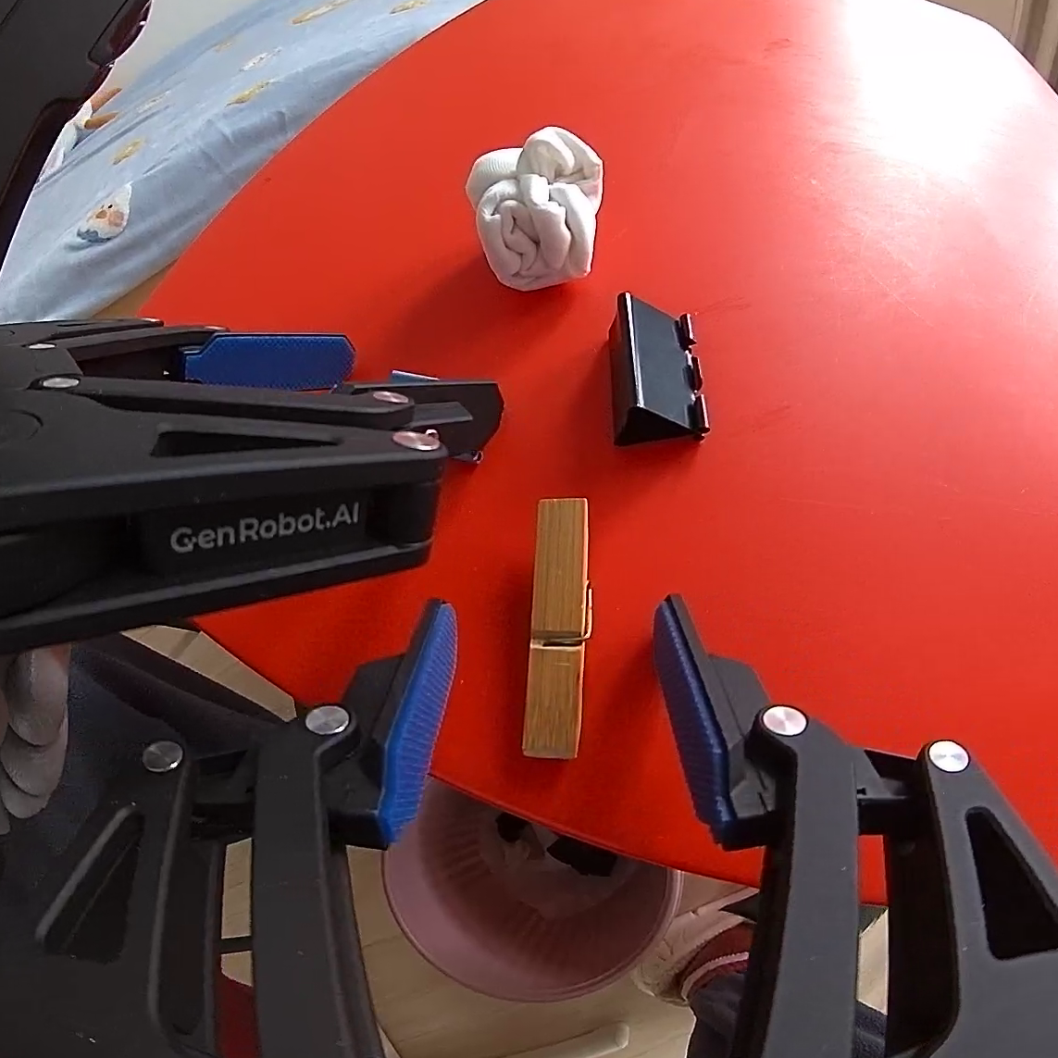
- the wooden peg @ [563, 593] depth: 12.6 cm
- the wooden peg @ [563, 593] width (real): 1.3 cm
